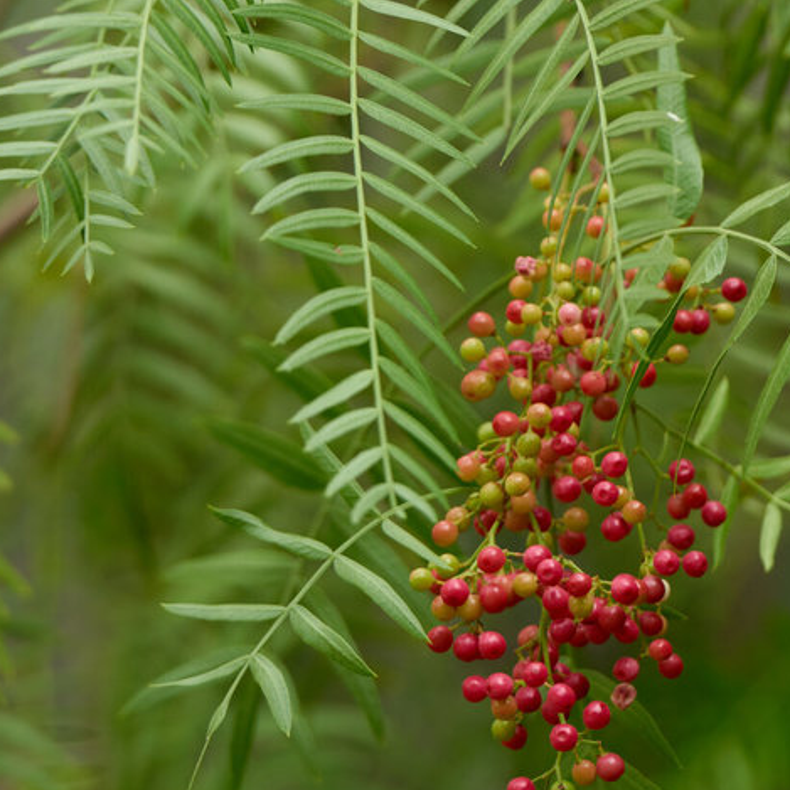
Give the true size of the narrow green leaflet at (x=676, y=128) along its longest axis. About 4.0 cm.
